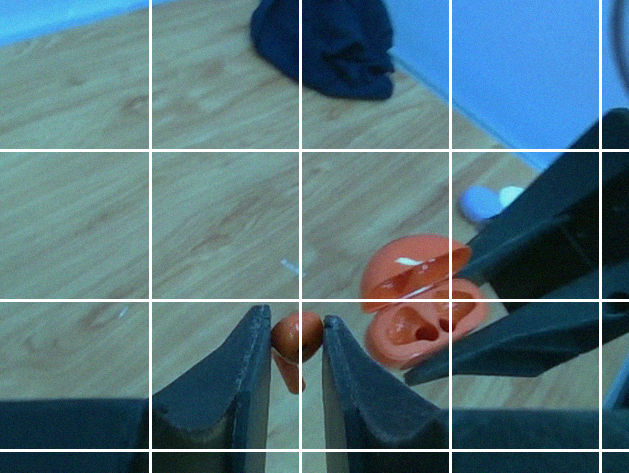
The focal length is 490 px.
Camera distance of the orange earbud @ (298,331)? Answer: 13.7 centimetres
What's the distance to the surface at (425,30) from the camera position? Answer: 76.3 centimetres
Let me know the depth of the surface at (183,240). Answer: 44.4 centimetres
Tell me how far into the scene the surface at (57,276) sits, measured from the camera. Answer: 39.0 centimetres
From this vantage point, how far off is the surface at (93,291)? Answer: 39.1 centimetres
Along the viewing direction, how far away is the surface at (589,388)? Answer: 46.5 centimetres
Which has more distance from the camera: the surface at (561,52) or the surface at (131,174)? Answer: the surface at (561,52)
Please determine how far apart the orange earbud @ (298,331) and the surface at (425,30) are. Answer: 73.4 centimetres
